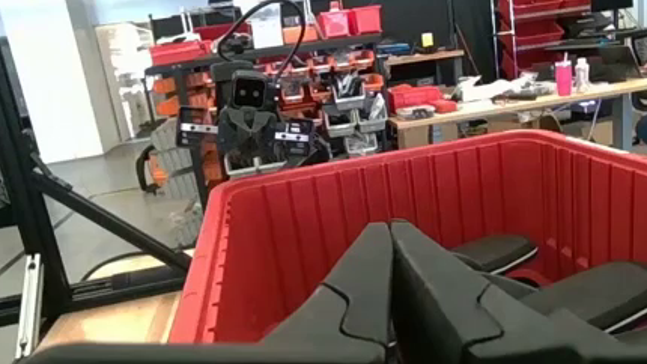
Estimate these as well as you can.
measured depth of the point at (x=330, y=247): 0.632 meters
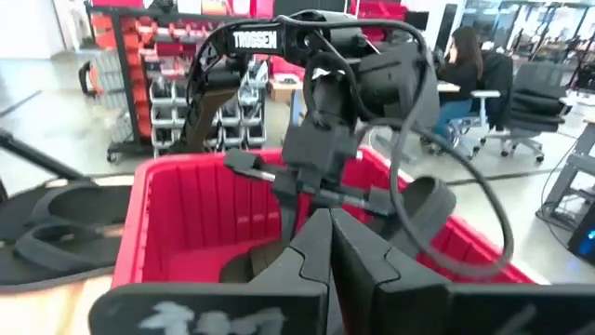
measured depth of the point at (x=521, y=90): 3.277 meters
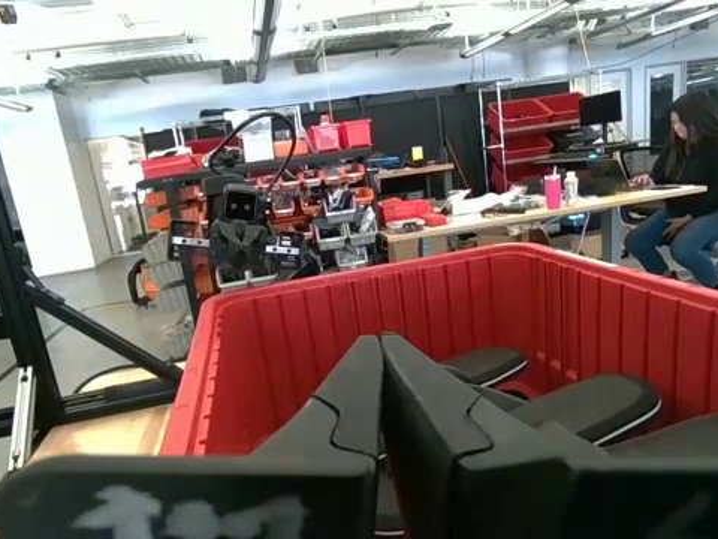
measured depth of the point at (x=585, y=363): 0.558 meters
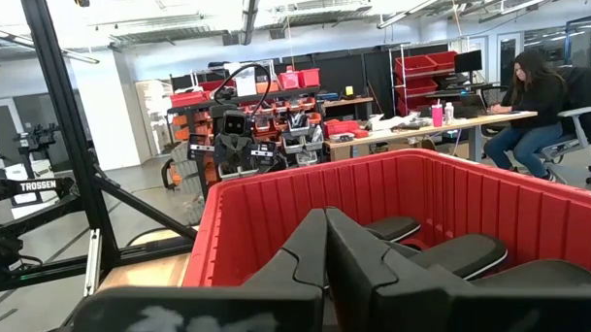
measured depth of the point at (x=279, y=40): 5.211 meters
